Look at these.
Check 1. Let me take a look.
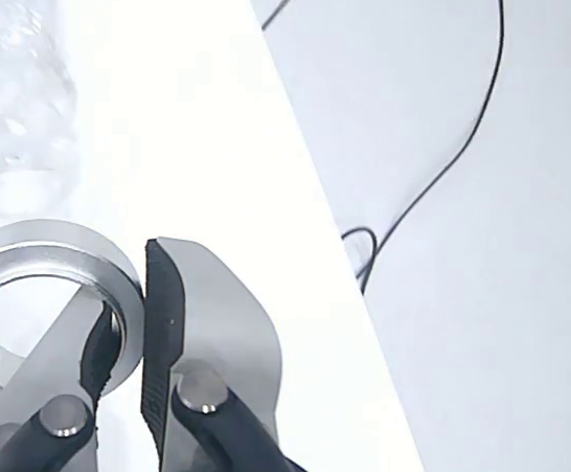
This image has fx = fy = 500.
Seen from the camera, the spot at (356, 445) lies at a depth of 32.2 cm.
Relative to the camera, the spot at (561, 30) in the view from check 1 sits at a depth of 125.5 cm.
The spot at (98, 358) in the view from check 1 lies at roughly 10.5 cm from the camera.
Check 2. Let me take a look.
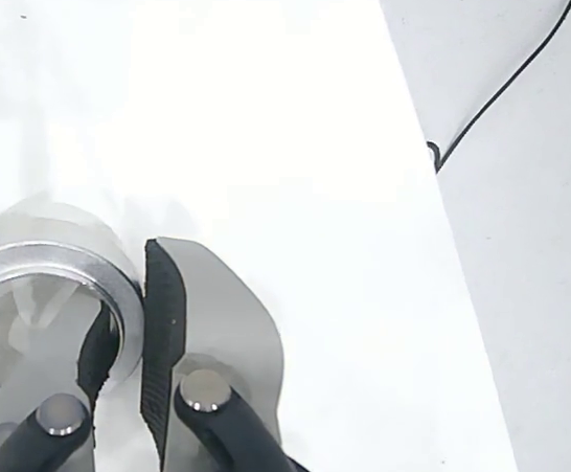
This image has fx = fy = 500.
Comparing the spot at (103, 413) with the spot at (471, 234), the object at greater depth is the spot at (471, 234).
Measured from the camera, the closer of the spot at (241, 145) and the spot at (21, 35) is the spot at (21, 35).
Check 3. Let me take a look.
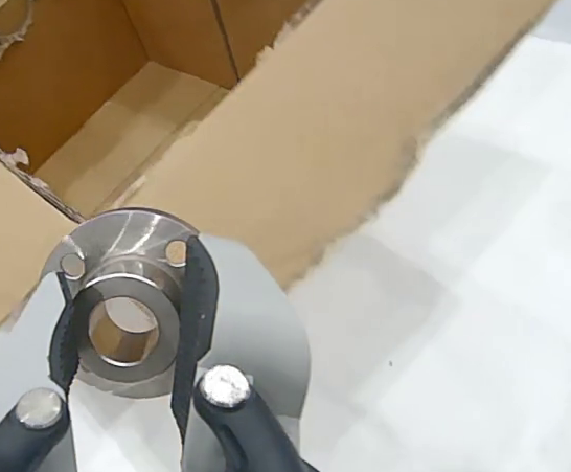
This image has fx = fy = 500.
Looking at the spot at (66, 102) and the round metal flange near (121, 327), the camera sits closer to the round metal flange near (121, 327).
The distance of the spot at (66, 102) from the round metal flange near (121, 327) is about 47.8 cm.
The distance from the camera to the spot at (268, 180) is 23.4 cm.
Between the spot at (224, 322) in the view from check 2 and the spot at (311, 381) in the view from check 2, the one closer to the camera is the spot at (224, 322) in the view from check 2.
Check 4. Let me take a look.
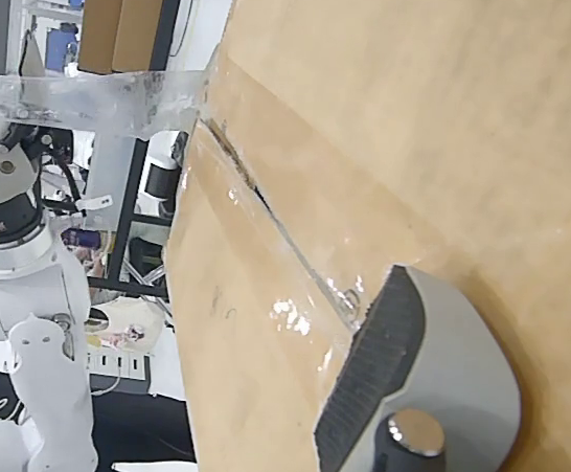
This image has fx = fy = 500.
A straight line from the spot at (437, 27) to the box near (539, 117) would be 4.1 cm long.
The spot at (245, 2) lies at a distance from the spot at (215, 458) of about 22.7 cm.
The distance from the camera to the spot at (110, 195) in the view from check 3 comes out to 47.6 cm.
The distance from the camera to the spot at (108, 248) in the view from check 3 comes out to 12.0 cm.
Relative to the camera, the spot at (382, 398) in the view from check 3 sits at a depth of 33.7 cm.
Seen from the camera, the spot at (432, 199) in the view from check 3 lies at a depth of 40.5 cm.
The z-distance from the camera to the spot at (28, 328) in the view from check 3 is 9.4 cm.
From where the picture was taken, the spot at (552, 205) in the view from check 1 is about 123.3 cm away.
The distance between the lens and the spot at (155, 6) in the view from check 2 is 11.8 cm.
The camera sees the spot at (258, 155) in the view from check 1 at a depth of 29.4 cm.
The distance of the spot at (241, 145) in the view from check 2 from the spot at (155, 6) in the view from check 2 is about 4.0 cm.
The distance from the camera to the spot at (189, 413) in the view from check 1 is 8.1 cm.
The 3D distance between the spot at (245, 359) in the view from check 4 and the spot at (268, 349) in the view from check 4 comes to 1.9 cm.
